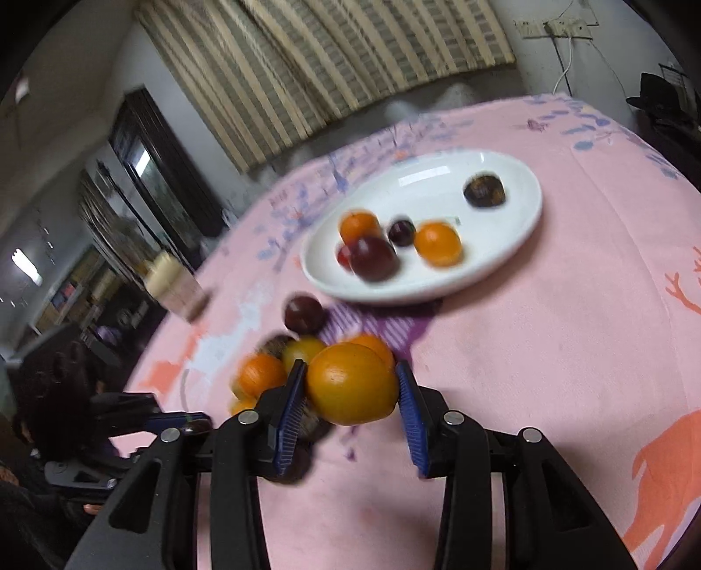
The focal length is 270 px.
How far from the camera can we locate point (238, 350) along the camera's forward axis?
292mm

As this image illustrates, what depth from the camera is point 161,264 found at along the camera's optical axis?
0.386 meters

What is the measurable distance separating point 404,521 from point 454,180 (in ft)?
1.095

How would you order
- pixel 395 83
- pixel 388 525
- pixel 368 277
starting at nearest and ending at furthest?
pixel 388 525 < pixel 368 277 < pixel 395 83

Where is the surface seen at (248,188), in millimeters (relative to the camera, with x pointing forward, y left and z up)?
(1449, 628, 666)

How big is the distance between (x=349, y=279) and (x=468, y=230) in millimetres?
122

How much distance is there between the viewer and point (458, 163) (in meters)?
0.292

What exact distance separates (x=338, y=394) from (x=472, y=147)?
423 mm

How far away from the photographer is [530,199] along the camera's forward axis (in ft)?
0.587

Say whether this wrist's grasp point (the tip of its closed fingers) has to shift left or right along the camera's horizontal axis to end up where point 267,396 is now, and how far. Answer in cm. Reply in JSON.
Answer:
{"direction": "left", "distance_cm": 3.2}

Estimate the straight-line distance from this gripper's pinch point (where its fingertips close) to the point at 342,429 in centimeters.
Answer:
6.2

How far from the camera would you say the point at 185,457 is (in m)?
0.060

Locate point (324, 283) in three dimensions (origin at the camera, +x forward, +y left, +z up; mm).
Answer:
(245, 25, 14)

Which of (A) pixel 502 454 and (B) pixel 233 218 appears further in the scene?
(B) pixel 233 218

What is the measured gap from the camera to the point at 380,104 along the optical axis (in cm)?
90.3

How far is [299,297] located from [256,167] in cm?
139.0

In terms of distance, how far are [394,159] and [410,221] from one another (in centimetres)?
28.3

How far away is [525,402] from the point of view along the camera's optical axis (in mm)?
115

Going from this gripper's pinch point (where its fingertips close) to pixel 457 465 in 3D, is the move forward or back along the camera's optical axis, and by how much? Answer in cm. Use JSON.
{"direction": "back", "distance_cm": 7.2}

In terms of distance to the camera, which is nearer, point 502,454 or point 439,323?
point 502,454

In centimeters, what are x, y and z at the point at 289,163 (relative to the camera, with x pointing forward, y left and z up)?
(124.8, 32.6, 70.1)

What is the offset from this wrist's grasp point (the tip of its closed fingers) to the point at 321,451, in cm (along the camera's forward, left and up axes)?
(3.0, 2.2, -6.5)

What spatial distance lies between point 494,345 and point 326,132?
1225 millimetres

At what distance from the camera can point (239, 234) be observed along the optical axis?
0.623 m

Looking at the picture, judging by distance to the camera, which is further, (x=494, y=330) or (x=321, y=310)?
(x=321, y=310)

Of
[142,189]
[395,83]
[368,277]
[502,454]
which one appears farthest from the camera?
[142,189]

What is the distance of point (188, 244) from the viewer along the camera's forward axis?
1.717 metres
